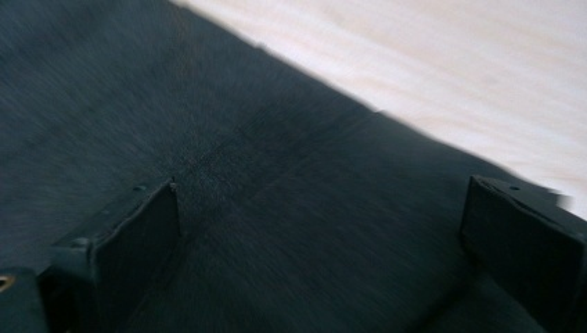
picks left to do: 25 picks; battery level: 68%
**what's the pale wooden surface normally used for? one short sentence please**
it's used for putting things on or working at.

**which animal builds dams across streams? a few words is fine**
the beaver

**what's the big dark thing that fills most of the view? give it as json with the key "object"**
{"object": "dark fabric"}

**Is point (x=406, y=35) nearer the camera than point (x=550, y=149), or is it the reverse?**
point (x=550, y=149)

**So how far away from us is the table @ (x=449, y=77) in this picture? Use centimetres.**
15.4

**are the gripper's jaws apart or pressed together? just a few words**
apart, open

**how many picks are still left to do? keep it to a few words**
25 picks

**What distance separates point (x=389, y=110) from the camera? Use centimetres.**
14.7

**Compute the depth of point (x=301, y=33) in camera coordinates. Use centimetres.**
17.1

